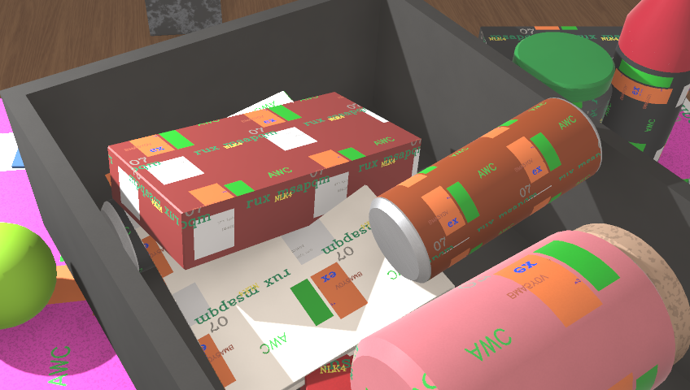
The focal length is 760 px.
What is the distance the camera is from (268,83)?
0.579 metres

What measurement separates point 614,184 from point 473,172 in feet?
0.374

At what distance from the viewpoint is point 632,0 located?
8.034 ft

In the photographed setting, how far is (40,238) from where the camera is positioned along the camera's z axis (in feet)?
1.566

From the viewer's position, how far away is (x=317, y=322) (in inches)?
16.23

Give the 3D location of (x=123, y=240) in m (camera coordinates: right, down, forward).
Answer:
(-0.142, 0.029, 0.483)

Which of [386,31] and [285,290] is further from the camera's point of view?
[386,31]

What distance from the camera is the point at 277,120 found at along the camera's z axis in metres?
0.497

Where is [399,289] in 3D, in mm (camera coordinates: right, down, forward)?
(31, 53, 422)

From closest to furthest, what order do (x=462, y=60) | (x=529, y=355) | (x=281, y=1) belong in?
(x=529, y=355), (x=462, y=60), (x=281, y=1)

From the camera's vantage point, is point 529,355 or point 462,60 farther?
point 462,60

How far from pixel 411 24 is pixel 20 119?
0.939 feet

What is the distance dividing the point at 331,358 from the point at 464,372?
0.113 meters

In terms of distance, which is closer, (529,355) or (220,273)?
(529,355)

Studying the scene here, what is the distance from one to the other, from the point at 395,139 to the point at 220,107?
0.499 ft

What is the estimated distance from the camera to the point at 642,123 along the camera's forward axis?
56.2 cm

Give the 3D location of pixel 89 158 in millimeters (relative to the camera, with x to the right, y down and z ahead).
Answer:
(-177, -25, 523)

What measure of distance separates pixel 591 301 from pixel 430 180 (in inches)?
4.31

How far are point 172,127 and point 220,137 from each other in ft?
0.315

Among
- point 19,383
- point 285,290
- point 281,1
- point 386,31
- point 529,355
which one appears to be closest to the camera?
point 529,355

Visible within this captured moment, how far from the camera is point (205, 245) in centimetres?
40.9

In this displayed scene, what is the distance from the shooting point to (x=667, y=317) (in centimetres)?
34.1

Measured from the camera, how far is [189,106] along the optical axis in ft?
1.797
